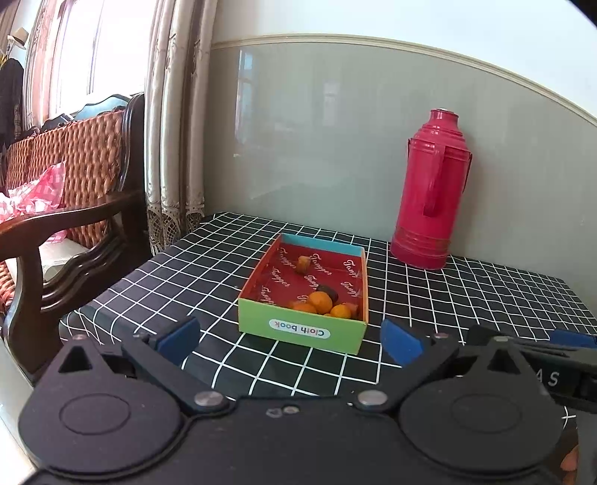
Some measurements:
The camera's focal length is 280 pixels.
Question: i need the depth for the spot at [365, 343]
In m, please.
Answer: That's 0.368 metres.

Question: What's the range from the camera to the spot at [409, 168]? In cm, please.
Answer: It's 57.0 centimetres away.

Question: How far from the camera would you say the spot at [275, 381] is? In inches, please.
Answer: 11.7 inches, roughly.

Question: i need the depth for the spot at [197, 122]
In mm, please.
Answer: Maybe 692 millimetres.

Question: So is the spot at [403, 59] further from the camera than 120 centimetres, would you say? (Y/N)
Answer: N

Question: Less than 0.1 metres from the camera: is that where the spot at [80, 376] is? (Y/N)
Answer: Y

